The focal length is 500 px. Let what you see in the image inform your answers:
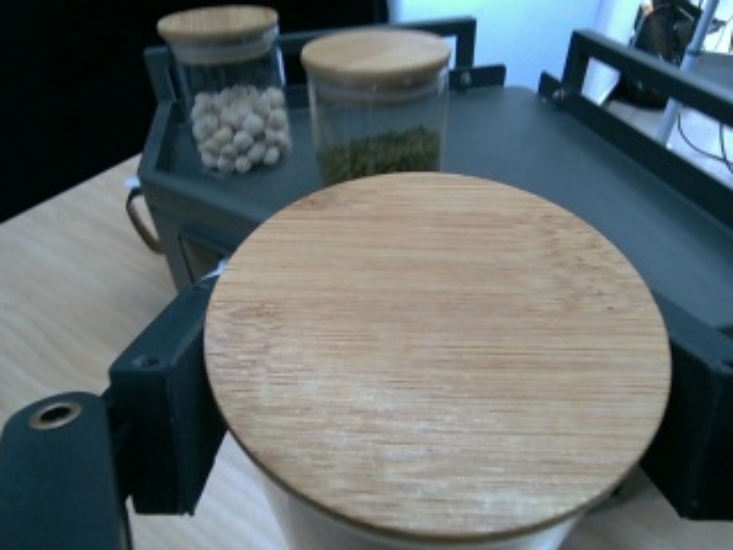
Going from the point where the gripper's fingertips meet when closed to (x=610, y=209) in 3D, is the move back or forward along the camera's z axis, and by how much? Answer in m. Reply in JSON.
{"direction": "forward", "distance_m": 0.158}

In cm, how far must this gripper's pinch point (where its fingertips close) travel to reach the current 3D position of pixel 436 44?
15.9

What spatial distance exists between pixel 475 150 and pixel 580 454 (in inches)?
11.68

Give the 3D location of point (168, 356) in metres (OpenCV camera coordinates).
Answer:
(-0.027, 0.011, 0.068)

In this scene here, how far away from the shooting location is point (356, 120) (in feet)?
0.699

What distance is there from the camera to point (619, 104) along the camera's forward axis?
209.6cm

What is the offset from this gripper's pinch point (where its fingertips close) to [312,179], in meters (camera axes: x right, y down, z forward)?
(-0.042, -0.065, 0.196)

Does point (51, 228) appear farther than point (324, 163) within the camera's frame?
Yes

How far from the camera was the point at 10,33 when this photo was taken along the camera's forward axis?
41.51 inches

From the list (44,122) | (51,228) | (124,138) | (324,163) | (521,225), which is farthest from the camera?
(124,138)

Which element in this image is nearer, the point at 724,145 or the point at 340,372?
the point at 340,372

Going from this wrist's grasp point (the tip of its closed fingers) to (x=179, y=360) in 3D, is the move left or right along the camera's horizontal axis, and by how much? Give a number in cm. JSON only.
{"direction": "left", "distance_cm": 3.5}

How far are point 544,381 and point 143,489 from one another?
0.058 meters

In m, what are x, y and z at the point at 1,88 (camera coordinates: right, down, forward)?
(-0.793, -0.406, 1.073)

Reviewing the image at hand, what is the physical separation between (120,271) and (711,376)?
0.468m

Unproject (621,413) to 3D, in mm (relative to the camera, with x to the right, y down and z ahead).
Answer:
(32, 17, 62)

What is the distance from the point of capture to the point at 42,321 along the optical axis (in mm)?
405

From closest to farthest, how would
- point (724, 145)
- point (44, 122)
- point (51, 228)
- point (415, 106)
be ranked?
1. point (415, 106)
2. point (51, 228)
3. point (44, 122)
4. point (724, 145)

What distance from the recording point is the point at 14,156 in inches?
44.78

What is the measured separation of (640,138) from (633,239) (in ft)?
0.304

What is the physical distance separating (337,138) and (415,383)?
0.177 m

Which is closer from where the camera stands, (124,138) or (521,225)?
(521,225)

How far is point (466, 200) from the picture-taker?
9.1 centimetres

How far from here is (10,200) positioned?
1.160 metres

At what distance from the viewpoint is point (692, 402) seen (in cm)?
6.9

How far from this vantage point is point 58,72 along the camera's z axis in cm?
115.0
